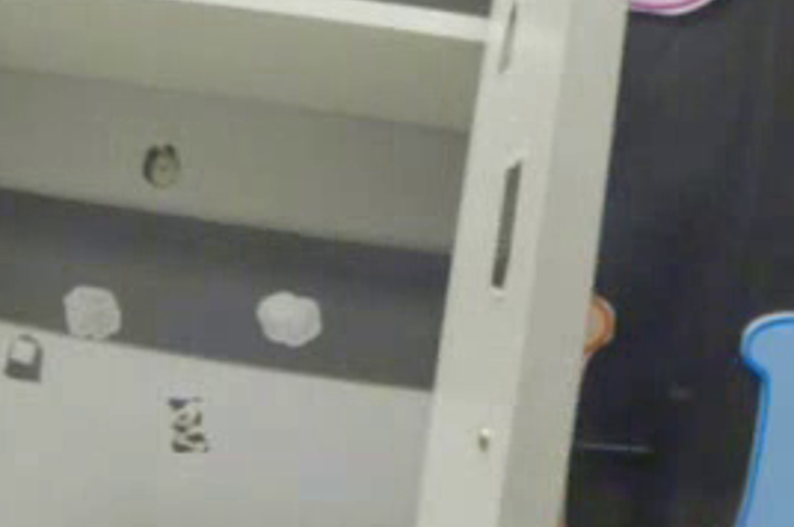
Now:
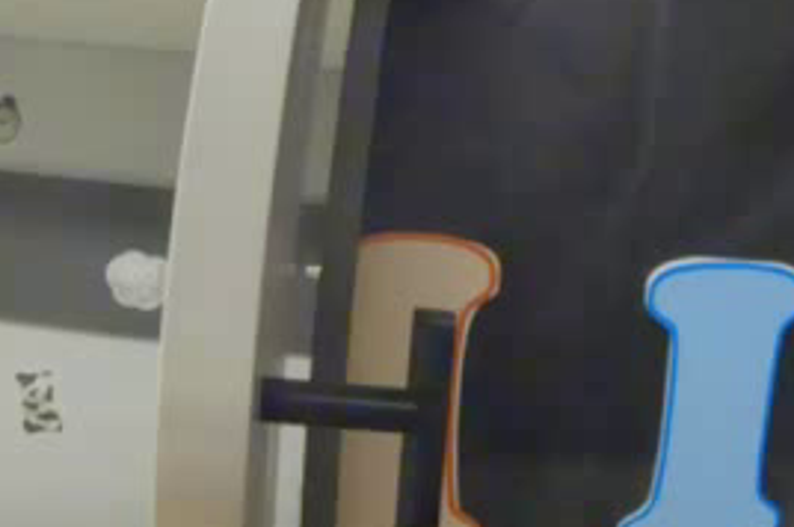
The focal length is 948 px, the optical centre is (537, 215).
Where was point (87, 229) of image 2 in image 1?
[242, 270]
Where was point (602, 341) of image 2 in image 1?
[702, 386]
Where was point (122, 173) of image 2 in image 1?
[279, 220]
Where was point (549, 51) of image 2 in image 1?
[664, 119]
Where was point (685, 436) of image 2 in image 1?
[771, 474]
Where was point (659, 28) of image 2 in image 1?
[764, 97]
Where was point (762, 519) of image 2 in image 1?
out of view
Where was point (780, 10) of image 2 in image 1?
out of view
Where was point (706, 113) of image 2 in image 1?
out of view
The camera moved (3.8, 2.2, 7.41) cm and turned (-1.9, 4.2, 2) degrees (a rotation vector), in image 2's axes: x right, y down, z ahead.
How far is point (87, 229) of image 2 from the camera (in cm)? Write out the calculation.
In image 1: (242, 270)
Lens distortion: too large to triangulate
Depth by eye ≈ 62.6 cm
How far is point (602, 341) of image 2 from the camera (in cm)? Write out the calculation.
In image 1: (702, 386)
Lens distortion: too large to triangulate
Depth by eye ≈ 75.9 cm
